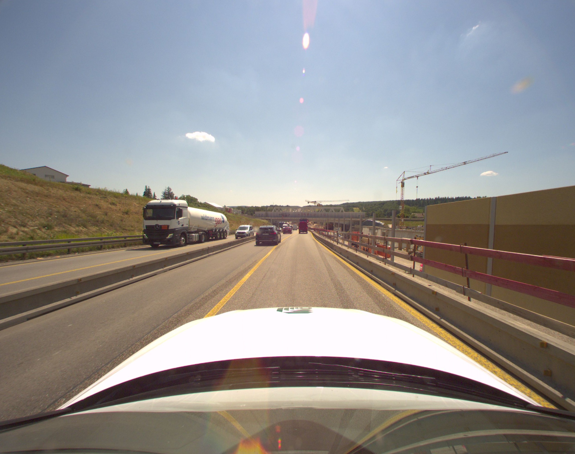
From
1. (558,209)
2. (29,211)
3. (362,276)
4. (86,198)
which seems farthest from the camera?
(86,198)

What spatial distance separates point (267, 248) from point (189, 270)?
24.6 feet

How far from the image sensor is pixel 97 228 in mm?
19432

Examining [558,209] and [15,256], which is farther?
[15,256]

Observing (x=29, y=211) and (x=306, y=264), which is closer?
(x=306, y=264)

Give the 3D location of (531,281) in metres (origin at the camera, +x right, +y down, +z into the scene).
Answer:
(9.03, 2.07, 8.09)

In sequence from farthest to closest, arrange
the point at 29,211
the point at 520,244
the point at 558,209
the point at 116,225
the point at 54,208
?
1. the point at 116,225
2. the point at 54,208
3. the point at 29,211
4. the point at 520,244
5. the point at 558,209

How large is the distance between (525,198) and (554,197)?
0.97 metres

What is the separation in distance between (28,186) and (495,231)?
33495 millimetres

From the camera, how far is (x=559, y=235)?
7287mm

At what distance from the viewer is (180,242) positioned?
16696 mm

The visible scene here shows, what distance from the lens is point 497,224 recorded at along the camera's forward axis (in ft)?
31.0

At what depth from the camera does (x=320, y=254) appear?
1181 cm

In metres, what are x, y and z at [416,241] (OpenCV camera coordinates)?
(3.50, 0.44, 6.02)

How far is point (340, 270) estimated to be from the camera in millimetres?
7393

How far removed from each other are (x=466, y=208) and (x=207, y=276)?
12.9 meters

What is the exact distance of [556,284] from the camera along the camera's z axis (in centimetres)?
732

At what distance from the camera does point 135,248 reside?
16.0 m

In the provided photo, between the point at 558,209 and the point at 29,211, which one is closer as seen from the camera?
the point at 558,209

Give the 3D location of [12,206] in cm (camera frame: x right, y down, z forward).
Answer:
(-2014, -140, 1556)

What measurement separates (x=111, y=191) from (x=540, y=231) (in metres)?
39.4

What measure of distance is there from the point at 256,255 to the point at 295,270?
4.65 m

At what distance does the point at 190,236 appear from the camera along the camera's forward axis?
60.9ft
